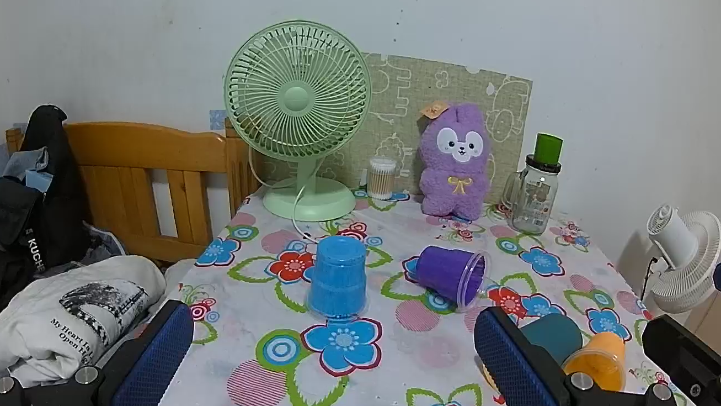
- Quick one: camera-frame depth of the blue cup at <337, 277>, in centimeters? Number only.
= 34.9
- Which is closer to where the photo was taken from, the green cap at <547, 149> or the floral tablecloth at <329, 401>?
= floral tablecloth
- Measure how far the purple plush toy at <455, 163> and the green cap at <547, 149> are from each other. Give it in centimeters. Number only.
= 17.8
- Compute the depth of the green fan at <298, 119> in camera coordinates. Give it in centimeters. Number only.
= 47.3
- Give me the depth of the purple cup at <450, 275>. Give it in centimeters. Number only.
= 37.2
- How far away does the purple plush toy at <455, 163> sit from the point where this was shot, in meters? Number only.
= 0.589
